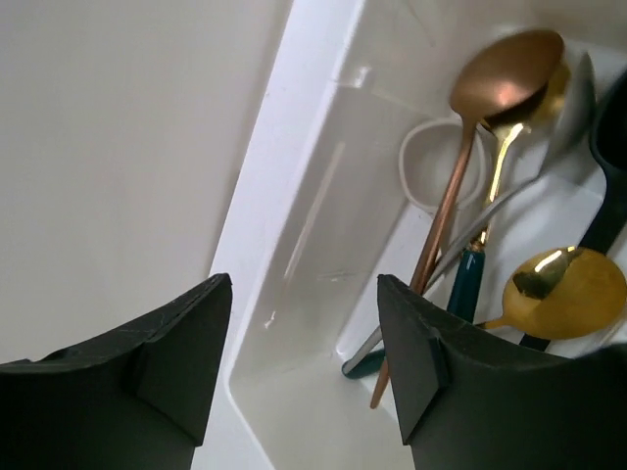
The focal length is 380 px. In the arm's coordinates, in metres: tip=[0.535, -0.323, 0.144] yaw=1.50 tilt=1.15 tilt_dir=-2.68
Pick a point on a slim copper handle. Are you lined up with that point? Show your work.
Slim copper handle: pixel (425, 266)
Going straight down, the gripper lands at: (421, 271)
Gap right in the picture ≈ 0.003 m
Gap up in the picture ≈ 0.002 m
Picture right, in the arm's axes = (cos(yaw), sin(yaw)) = (cos(1.50), sin(1.50)) = (0.071, 0.997)
Picture up, in the arm's axes = (-sin(yaw), cos(yaw)) = (-0.997, 0.071)
Move = gap right × picture right + gap up × picture up = 0.003 × (0.071, 0.997) + 0.002 × (-0.997, 0.071) = (-0.002, 0.003) m
Target = tip + move = (0.535, -0.323) + (-0.002, 0.003) = (0.533, -0.320) m
Distance to move = √((-0.002)² + 0.003²) = 0.004 m
Lined up (within 0.02 m)? 0.004 < 0.02, so yes
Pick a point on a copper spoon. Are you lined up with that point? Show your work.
Copper spoon: pixel (516, 66)
Going straight down, the gripper lands at: (421, 271)
Gap right in the picture ≈ 0.053 m
Gap up in the picture ≈ 0.090 m
Picture right, in the arm's axes = (cos(yaw), sin(yaw)) = (cos(1.50), sin(1.50)) = (0.071, 0.997)
Picture up, in the arm's axes = (-sin(yaw), cos(yaw)) = (-0.997, 0.071)
Move = gap right × picture right + gap up × picture up = 0.053 × (0.071, 0.997) + 0.090 × (-0.997, 0.071) = (-0.086, 0.059) m
Target = tip + move = (0.535, -0.323) + (-0.086, 0.059) = (0.449, -0.264) m
Distance to move = √((-0.086)² + 0.059²) = 0.104 m
Lined up (within 0.02 m)? 0.104 ≥ 0.02, so no
